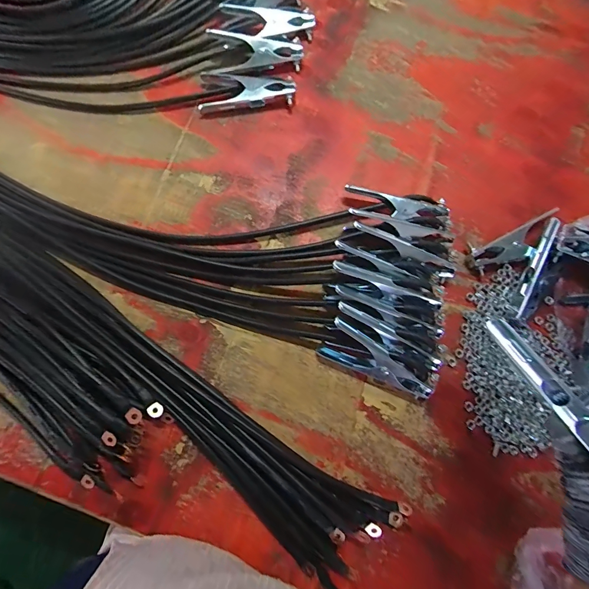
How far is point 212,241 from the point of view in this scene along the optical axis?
491 millimetres

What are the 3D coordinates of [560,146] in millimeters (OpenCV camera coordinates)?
(368, -204, 512)

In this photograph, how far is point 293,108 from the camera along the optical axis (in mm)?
536

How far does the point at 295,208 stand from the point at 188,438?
1.051 ft

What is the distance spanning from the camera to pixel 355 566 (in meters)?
0.406

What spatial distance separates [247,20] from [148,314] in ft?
1.495

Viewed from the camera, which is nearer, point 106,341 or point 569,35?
point 106,341

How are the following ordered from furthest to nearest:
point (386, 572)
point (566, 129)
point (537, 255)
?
point (566, 129) > point (537, 255) > point (386, 572)

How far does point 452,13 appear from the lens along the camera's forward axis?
1.913 feet

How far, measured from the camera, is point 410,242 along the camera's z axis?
455mm

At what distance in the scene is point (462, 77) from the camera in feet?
1.807

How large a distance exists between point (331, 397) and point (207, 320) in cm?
18.1

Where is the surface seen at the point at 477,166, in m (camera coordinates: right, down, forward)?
(0.254, -0.178, 0.514)

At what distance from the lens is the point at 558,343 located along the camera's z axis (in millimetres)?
447

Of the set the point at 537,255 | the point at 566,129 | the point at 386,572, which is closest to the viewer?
the point at 386,572

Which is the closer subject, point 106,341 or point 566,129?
point 106,341

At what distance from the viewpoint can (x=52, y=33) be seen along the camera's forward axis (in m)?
0.568

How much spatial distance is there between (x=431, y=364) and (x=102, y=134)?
1.791 feet

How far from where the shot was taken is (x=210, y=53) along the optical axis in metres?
0.553

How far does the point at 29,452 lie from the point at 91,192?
33.5 cm

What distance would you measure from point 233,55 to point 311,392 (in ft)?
1.629

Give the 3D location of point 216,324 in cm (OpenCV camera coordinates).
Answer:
(-9.9, 3.8, 46.8)

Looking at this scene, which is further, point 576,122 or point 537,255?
point 576,122
